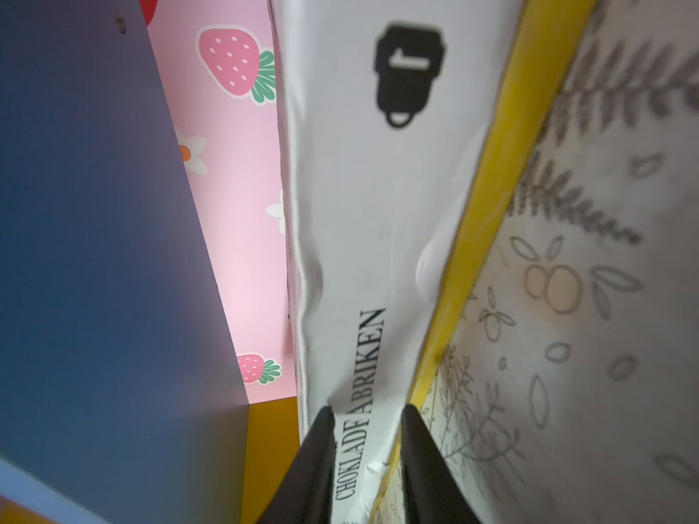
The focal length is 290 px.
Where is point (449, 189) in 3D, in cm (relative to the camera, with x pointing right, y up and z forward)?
(2.4, 1.6, 6.8)

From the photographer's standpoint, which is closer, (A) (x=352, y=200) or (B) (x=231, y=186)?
(A) (x=352, y=200)

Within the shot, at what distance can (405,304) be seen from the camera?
86 mm

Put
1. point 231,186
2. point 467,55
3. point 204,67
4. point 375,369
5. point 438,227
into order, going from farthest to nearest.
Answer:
point 231,186, point 204,67, point 375,369, point 438,227, point 467,55

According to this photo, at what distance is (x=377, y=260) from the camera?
0.077m

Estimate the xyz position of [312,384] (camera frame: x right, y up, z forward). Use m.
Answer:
(-0.011, -0.036, 0.095)

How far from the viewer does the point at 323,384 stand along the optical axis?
0.315ft

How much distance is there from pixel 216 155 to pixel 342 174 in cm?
38.0

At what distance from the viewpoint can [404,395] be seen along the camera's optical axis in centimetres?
11.0

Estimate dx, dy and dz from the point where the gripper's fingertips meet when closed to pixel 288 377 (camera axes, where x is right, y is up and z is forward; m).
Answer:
(-0.123, -0.165, 0.497)

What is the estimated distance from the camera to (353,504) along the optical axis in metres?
0.144

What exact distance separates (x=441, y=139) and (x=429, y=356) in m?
0.070

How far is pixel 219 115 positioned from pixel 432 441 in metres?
0.401

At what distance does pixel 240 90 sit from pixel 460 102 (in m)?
0.374

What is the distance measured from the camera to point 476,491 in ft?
0.265

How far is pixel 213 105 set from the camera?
360 millimetres

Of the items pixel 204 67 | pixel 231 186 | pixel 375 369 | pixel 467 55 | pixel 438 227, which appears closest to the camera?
pixel 467 55

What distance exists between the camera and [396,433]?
0.120 metres

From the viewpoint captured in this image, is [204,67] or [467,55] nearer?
[467,55]

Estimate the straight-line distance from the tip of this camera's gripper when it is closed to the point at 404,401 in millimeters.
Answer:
23

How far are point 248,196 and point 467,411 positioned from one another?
39.2cm

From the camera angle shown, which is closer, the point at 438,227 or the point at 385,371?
the point at 438,227

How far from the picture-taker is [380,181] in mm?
64

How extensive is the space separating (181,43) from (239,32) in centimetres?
6.3

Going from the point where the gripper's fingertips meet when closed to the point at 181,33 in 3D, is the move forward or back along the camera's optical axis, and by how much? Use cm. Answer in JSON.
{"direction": "forward", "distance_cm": 22.5}

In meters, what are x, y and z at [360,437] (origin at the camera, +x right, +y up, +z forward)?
(0.005, -0.064, 0.116)

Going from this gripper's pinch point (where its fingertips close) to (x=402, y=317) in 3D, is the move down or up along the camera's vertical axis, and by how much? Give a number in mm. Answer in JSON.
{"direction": "up", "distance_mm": 33}
